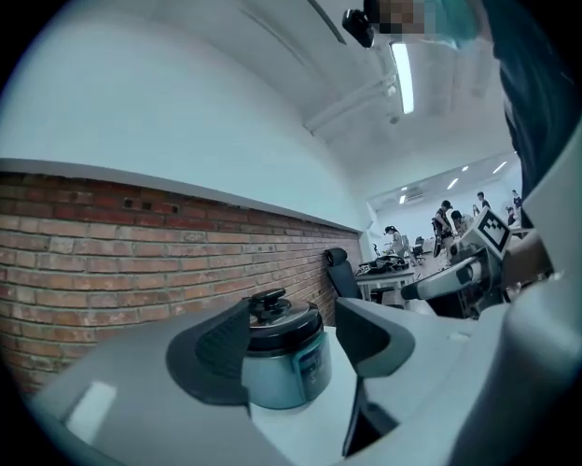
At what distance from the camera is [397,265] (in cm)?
142.3

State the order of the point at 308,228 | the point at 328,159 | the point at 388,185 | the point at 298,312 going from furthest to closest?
the point at 388,185, the point at 328,159, the point at 308,228, the point at 298,312

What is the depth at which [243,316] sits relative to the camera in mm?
78

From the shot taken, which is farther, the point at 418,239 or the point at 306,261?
the point at 418,239

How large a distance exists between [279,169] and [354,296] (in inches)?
51.53

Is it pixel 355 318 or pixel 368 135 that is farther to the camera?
pixel 368 135

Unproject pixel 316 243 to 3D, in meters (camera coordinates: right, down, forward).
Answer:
(0.245, 0.099, 1.325)

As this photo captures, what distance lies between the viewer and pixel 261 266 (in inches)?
30.64

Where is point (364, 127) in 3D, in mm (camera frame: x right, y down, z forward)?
(1343, -1936, 2039)

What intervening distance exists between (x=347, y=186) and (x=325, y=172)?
3.780 feet

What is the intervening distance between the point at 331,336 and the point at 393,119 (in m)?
2.90

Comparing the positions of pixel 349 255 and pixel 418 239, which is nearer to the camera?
pixel 349 255

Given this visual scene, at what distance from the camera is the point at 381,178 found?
2.50 m

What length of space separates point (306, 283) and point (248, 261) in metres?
0.54

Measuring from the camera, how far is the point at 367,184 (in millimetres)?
2687

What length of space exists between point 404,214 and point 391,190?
3.37 metres

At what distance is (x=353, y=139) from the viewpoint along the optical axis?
2327mm

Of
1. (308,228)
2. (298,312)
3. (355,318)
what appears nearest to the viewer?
(355,318)

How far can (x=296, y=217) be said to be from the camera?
1055 millimetres

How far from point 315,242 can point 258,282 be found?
73.9 cm

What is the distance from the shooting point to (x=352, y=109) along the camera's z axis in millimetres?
1384

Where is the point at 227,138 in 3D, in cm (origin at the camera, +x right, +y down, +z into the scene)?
(-33.4, -49.3, 61.5)

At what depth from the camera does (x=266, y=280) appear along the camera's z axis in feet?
2.56
